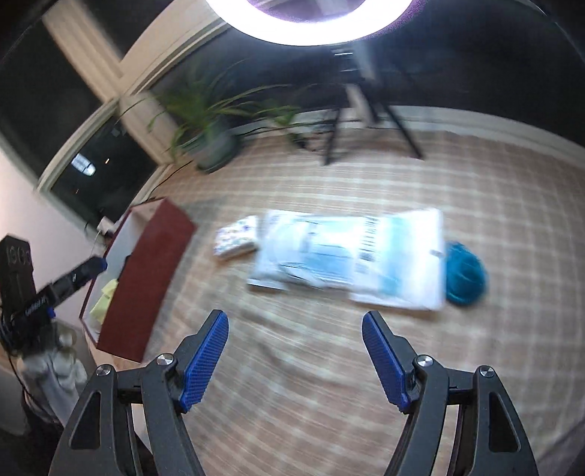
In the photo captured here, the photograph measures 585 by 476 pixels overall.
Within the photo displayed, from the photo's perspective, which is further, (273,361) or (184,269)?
(184,269)

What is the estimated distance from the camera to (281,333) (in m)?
0.265

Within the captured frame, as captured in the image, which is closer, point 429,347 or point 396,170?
point 429,347

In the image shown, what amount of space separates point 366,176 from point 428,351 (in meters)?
0.272

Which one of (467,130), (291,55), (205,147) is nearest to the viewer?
(467,130)

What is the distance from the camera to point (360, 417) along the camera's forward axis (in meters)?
0.175

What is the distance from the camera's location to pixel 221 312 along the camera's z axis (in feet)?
0.350

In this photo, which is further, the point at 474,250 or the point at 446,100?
the point at 446,100

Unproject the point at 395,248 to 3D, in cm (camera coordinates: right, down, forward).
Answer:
(11.8, 1.1, 24.8)

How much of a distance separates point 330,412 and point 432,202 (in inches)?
11.58

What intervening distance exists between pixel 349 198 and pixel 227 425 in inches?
14.41

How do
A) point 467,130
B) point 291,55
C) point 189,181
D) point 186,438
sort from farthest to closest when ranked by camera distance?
point 189,181
point 291,55
point 467,130
point 186,438

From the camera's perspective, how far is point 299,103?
443 millimetres

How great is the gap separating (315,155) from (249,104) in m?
0.196

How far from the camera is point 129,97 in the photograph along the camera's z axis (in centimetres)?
54.4

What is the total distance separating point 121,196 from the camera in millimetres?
670

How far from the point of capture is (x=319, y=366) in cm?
22.5

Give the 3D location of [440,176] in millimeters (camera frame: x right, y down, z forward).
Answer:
(228, -98, 297)

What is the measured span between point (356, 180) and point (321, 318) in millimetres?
225

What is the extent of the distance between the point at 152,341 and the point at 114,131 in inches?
29.17

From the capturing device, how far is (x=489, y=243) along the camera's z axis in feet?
0.700

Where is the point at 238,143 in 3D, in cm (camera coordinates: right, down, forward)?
(-14.6, -25.7, 58.2)

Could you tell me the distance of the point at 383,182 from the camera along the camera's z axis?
33.4 centimetres
